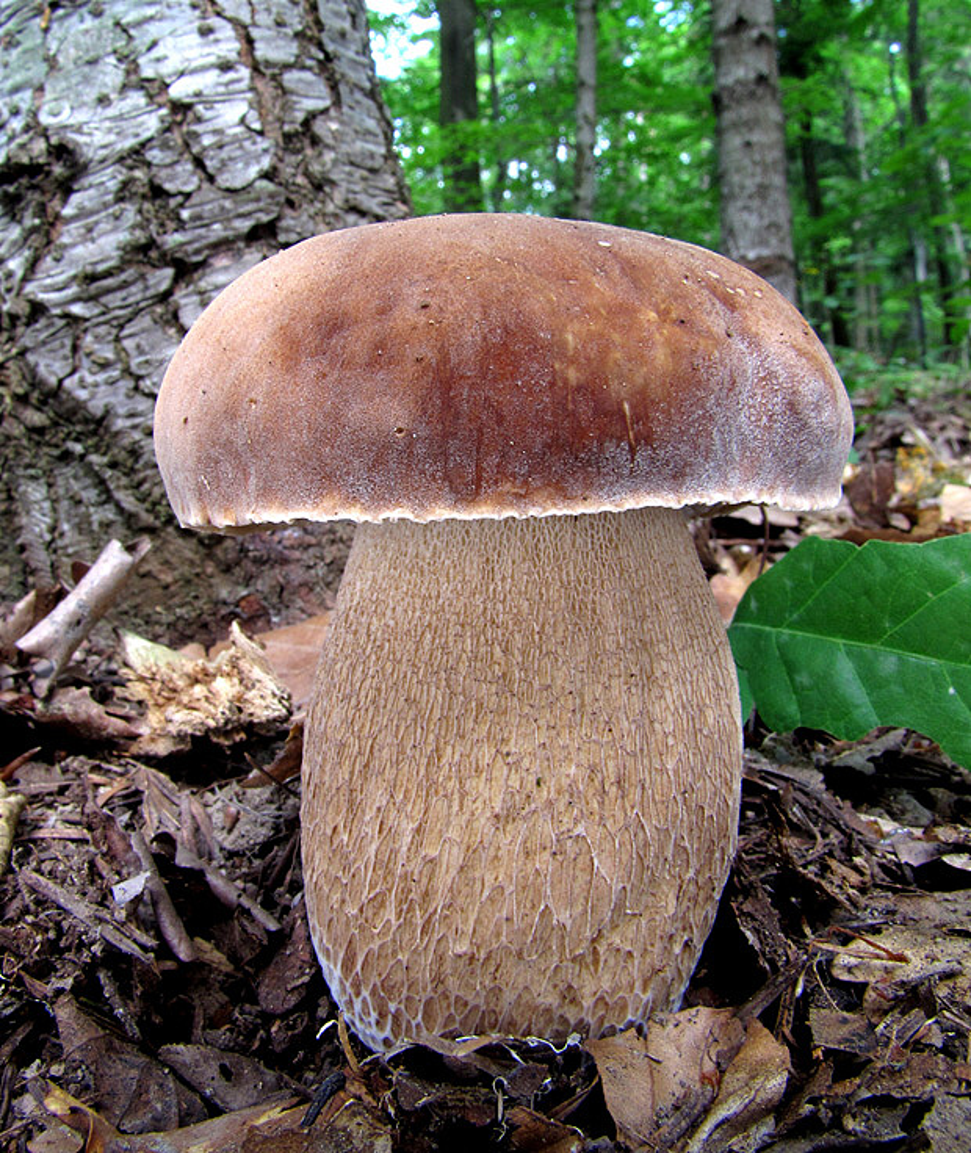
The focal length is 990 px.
Operator: Check which of the brown mushroom cap and the mushroom is farther from the camera. Tell me briefly.
Robot: It would be the mushroom.
Operator: the depth at the fallen brown leaf near (x=666, y=1072), in meters? Tell me briefly.
Robot: Roughly 0.155 metres from the viewpoint.
Operator: Quick one: depth of the twig near (x=80, y=608), in meters? Tell me briefly.
Robot: Its depth is about 0.240 metres.
Operator: Not the pixel distance, the real one: how far is the brown mushroom cap near (x=494, y=379) from the mushroom stem near (x=519, y=776), in meters? Tell me briefly.
Robot: My estimate is 0.064 metres.
Operator: Say the depth of the mushroom stem. [meters] Tell me briefly.
Robot: Around 0.160 metres.
Operator: Give me the range from the camera to the surface at (x=386, y=867). [meters] Tell me briefly.
Robot: The surface at (x=386, y=867) sits about 0.163 metres away.
Operator: Between the surface at (x=686, y=607) and the surface at (x=602, y=461), which is at greater depth? Tell me briefly.
Robot: My answer is the surface at (x=686, y=607).
